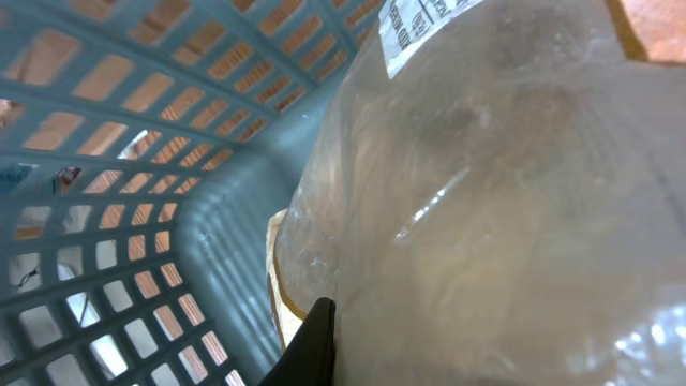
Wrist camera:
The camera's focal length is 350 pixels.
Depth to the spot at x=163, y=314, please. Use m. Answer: roughly 0.252 m
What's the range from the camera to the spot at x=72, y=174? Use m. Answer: roughly 0.182 m
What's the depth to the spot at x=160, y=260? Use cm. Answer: roughly 27.2 cm
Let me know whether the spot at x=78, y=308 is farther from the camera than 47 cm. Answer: no
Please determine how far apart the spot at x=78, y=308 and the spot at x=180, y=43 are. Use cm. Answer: roughly 17.3 cm
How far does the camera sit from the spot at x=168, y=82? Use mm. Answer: roughly 167 mm
